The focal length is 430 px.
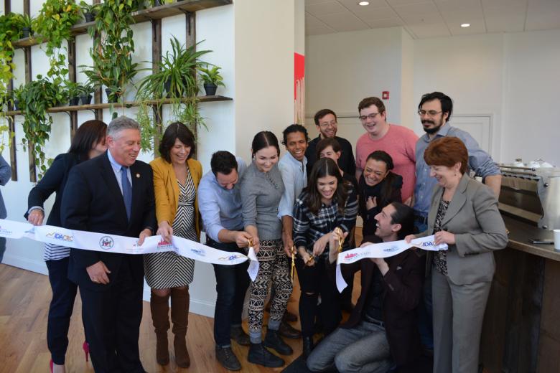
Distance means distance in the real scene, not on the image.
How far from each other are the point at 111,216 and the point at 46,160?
2930mm

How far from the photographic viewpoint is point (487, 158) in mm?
2586

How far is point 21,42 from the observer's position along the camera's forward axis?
4555 mm

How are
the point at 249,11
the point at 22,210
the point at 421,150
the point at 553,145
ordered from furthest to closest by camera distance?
the point at 553,145 → the point at 22,210 → the point at 249,11 → the point at 421,150

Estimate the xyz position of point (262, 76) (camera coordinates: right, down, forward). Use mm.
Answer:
(-149, -931, 3668)

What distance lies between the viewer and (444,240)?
220cm

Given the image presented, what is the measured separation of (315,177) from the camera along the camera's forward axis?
2693 mm

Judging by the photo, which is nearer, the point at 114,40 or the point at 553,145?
the point at 114,40

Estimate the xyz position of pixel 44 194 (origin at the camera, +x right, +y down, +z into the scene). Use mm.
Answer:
(-1338, 43, 2463)

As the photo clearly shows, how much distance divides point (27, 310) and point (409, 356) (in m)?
3.21

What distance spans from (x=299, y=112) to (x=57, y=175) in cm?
315

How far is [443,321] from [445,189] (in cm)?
72

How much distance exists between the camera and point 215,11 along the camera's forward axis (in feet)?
11.2

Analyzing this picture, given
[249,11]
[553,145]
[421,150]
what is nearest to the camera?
[421,150]

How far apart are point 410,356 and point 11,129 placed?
15.6 ft

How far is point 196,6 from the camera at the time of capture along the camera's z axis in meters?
3.38

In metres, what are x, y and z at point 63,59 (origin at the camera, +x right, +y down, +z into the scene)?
(-2.13, -1.25, 4.28)

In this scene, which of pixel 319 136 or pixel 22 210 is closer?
pixel 319 136

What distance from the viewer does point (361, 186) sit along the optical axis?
307 cm

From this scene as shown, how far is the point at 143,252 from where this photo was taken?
2430 millimetres

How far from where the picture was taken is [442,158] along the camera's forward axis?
2.22 metres

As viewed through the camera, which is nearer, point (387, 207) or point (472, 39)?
point (387, 207)

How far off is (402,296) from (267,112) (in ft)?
6.48
